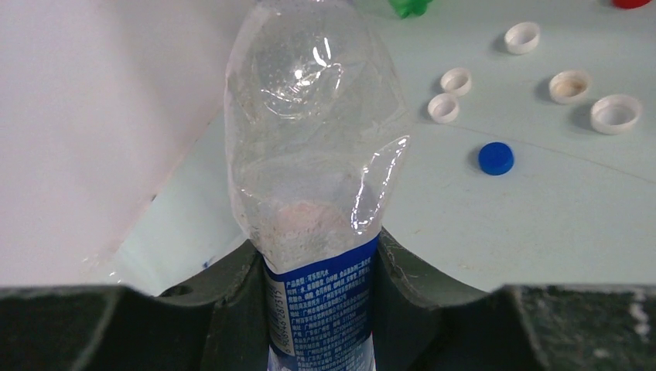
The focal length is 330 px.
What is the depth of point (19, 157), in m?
0.477
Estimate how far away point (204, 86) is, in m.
0.610
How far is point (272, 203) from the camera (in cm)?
9.4
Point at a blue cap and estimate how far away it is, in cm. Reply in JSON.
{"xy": [495, 158], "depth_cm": 30.7}
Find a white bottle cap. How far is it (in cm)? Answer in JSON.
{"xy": [616, 111], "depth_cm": 27.4}
